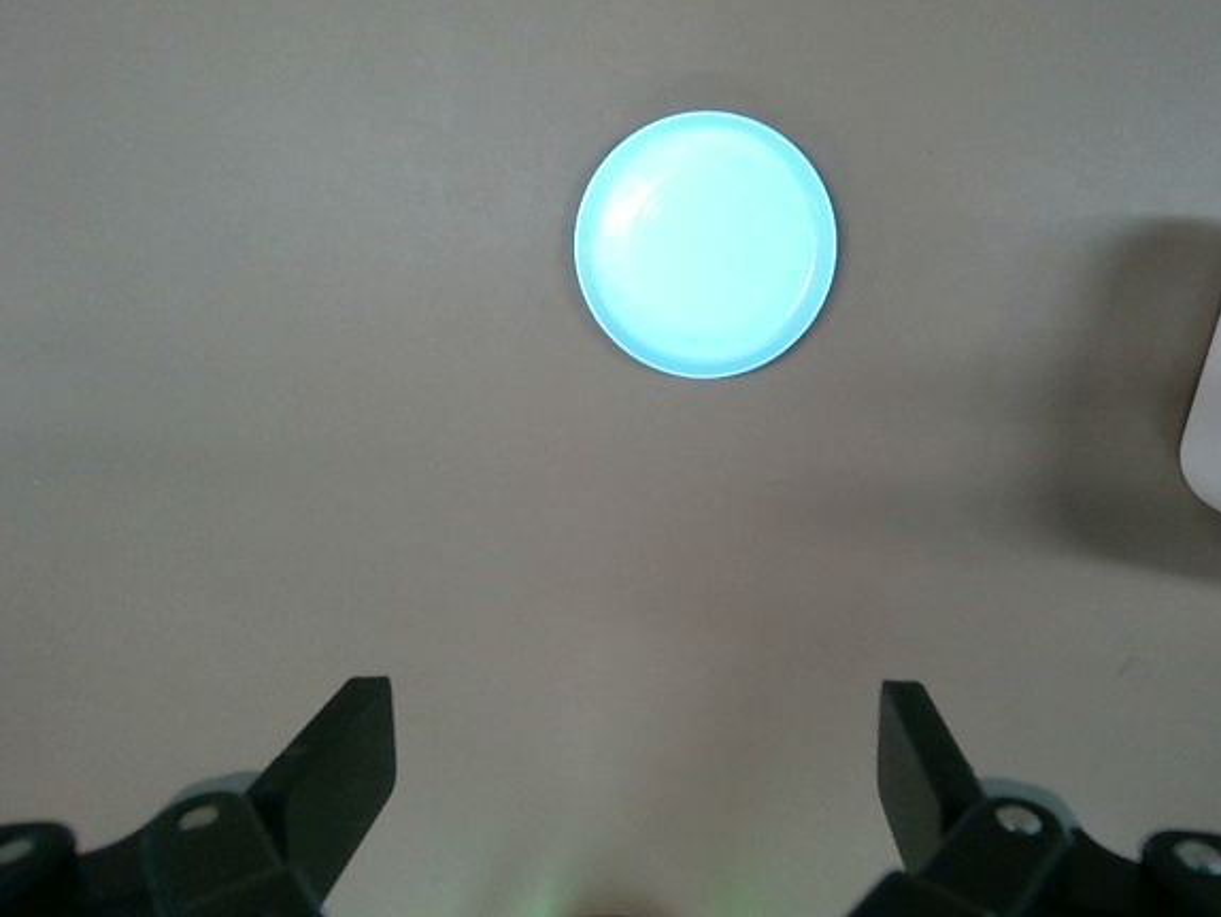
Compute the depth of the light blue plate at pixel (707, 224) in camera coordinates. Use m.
0.588 metres or so.

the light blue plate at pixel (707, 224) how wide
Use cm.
I'd say 18.4 centimetres.

